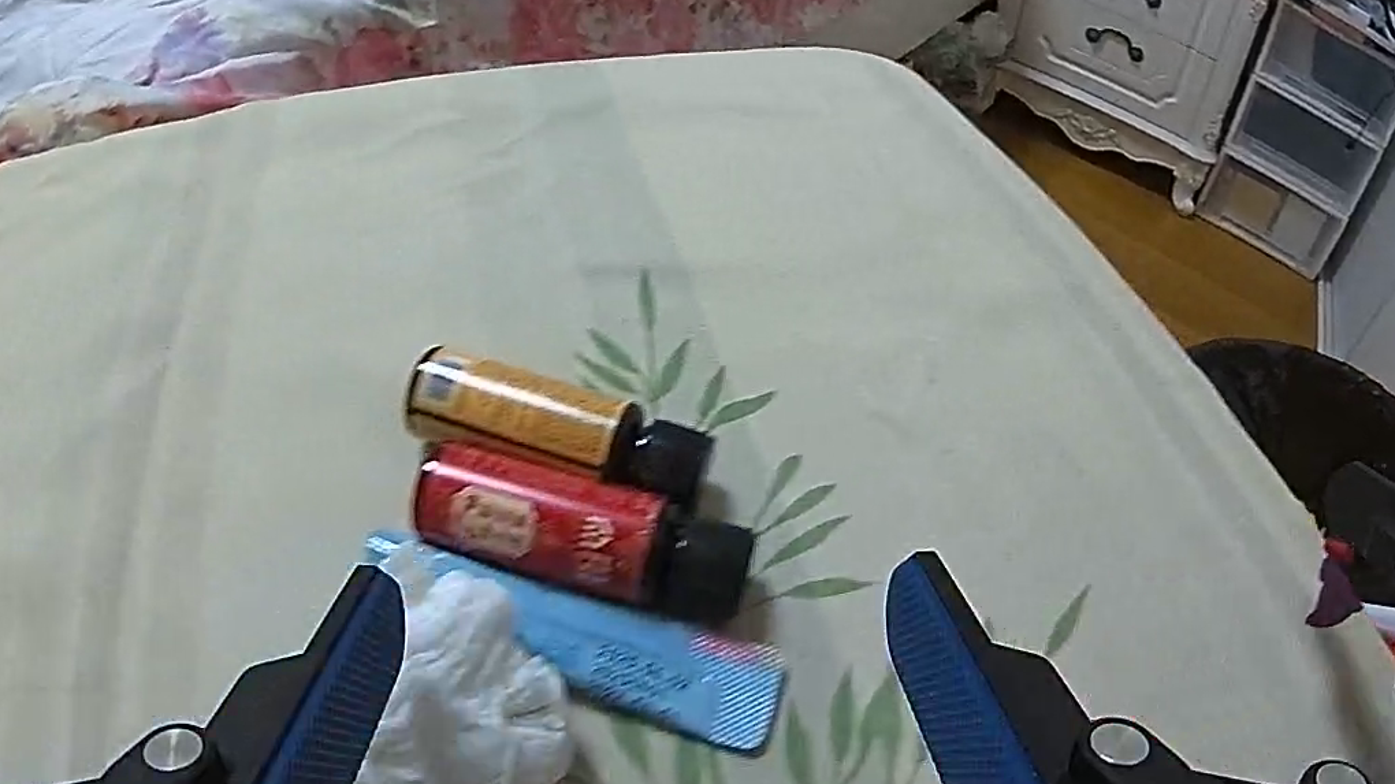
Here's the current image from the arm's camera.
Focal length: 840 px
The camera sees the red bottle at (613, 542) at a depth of 16.2 cm.
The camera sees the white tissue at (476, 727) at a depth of 12.5 cm.
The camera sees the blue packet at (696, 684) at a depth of 15.8 cm.
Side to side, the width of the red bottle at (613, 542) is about 2.2 cm.
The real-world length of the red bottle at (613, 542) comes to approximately 6.9 cm.
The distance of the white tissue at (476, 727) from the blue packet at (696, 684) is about 5.0 cm.
